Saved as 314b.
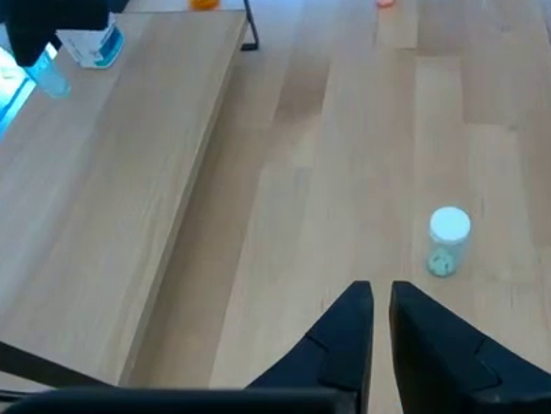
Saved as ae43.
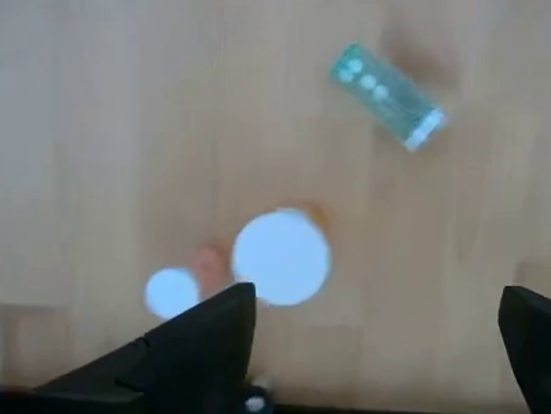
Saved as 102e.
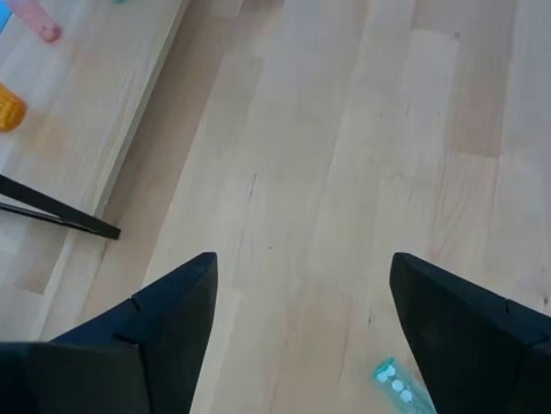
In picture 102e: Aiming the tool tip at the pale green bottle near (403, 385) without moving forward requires 9 centimetres right and 16 centimetres down.
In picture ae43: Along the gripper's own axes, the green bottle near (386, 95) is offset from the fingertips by 2 centimetres right, 4 centimetres up and 15 centimetres forward.
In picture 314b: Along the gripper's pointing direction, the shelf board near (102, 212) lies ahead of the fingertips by 24 centimetres.
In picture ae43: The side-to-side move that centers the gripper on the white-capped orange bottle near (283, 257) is 4 centimetres left.
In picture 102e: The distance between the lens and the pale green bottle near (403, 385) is 28 centimetres.
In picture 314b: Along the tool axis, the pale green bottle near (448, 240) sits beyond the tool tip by 18 centimetres.
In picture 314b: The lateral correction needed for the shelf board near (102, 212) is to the left.
